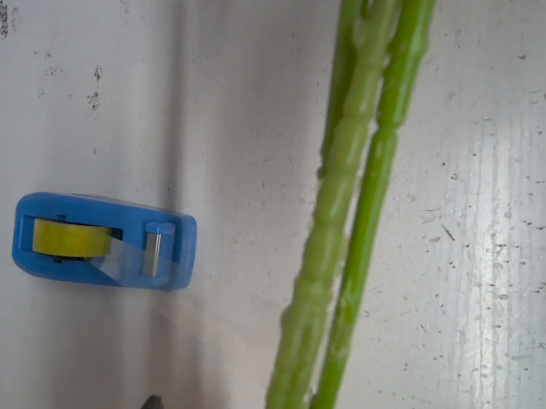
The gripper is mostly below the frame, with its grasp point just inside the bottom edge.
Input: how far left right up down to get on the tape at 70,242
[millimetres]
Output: 98 mm left, then 8 mm up
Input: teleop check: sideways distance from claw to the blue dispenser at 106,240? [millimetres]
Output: 83 mm left
